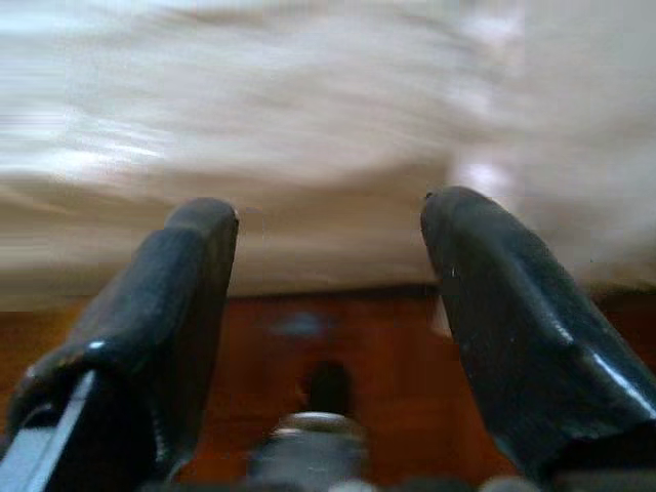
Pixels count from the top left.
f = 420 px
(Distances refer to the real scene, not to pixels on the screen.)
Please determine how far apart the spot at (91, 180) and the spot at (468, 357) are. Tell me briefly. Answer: About 24.3 cm, straight-line.
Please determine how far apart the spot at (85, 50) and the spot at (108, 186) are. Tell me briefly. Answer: About 8.7 cm, straight-line.
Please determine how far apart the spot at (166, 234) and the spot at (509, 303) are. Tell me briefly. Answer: About 5.7 cm, straight-line.
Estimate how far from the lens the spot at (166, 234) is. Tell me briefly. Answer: Somewhere near 7.1 cm.
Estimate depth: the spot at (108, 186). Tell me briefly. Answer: Roughly 24.5 cm from the viewpoint.
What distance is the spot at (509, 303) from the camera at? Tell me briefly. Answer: 6.3 cm from the camera.
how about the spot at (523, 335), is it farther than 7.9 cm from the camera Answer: no
